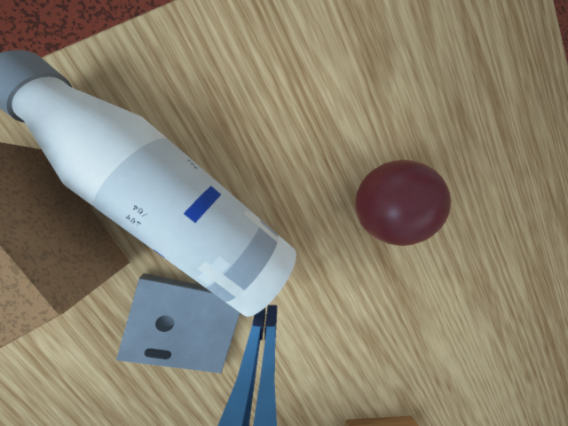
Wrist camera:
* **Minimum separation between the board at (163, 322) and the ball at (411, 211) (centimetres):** 9.6 cm
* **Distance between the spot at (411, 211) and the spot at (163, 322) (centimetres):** 17.3 cm
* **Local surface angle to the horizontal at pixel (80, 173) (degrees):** 23 degrees
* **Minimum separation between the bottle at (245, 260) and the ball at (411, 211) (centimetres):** 4.9 cm
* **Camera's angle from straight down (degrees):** 14 degrees
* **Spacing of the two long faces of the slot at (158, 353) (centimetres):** 0.7 cm
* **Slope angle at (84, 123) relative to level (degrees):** 28 degrees
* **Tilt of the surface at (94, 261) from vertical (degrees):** 0 degrees
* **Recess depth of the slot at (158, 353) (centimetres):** 0.6 cm
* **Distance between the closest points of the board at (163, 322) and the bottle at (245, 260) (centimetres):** 0.6 cm
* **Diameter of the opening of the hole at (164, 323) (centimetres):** 1.2 cm
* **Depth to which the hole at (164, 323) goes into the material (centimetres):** 0.5 cm
